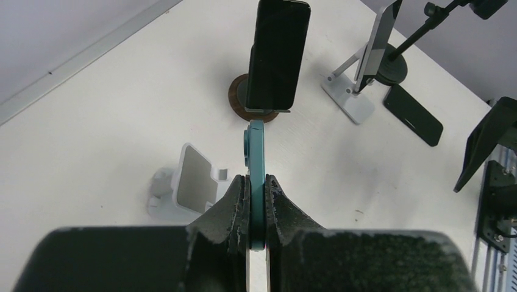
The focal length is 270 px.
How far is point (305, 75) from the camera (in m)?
0.505
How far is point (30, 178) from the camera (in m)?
0.312
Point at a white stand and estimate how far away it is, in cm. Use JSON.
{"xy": [189, 188], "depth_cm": 26.3}
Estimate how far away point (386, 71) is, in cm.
56.3
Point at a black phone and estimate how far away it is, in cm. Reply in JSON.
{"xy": [401, 103], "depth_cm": 55.4}
